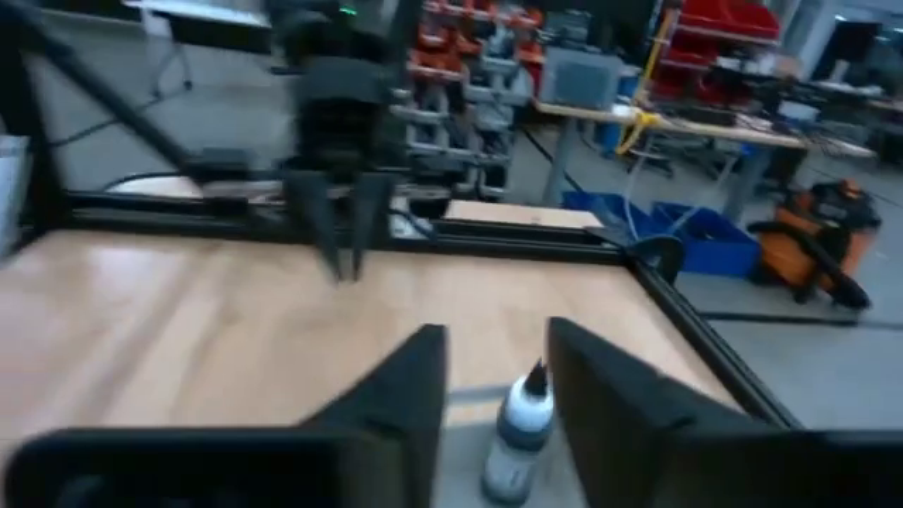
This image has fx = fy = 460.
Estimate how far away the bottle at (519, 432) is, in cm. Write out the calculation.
Actual size ~ 3.0 cm
Endpoints: (497, 426), (546, 440)
Size in the image = sqrt((546 - 497)**2 + (440 - 426)**2) = 51 px
Distance = focal length * actual size / size in the image = 460 * 3.0 / 51 = 27.1 cm
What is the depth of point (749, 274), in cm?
249.6
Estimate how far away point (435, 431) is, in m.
0.081
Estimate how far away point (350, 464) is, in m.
0.037
